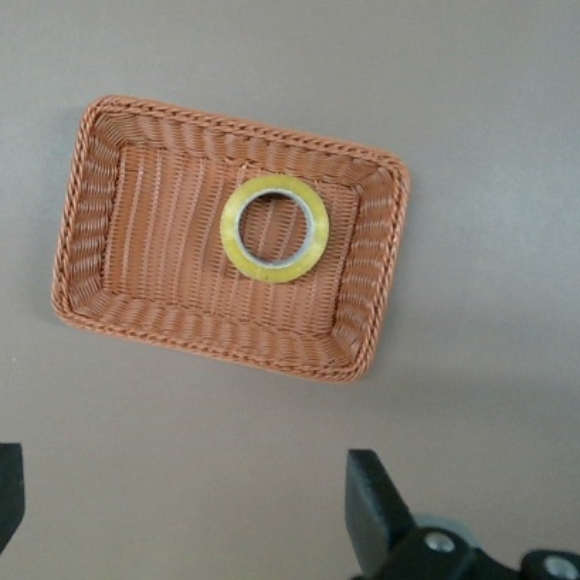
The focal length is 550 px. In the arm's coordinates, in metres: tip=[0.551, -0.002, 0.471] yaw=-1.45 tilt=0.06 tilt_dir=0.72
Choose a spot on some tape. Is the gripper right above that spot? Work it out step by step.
Tape: at (267, 271)
Spot straight below the gripper: (225, 309)
Error right in the image ≈ 0.046 m
Error up in the image ≈ 0.045 m
Image right, in the arm's axes = (cos(yaw), sin(yaw)) = (cos(-1.45), sin(-1.45)) = (0.121, -0.993)
Image up, in the arm's axes = (-sin(yaw), cos(yaw)) = (0.993, 0.121)
Move = error right × image right + error up × image up = 0.046 × (0.121, -0.993) + 0.045 × (0.993, 0.121) = (0.050, -0.040) m
New position = tip + move = (0.551, -0.002) + (0.050, -0.040) = (0.601, -0.042) m
Distance to move = √(0.050² + (-0.040)²) = 0.064 m
Lined up (within 0.02 m)? 0.064 ≥ 0.02, so no
